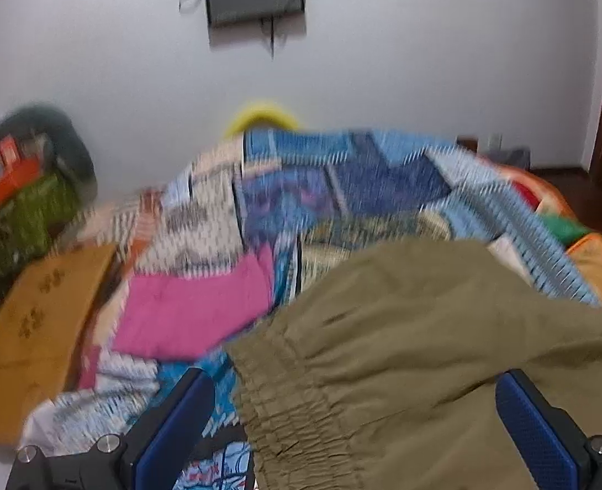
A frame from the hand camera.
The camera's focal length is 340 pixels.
Question: I'm checking: point (564, 321) further than 50 cm from the camera?
Answer: no

Question: closest to cam between point (254, 289) and point (91, 120)?
Answer: Point (254, 289), I think.

Question: Give the pixel coordinates of a patchwork bedspread.
Answer: (331, 196)

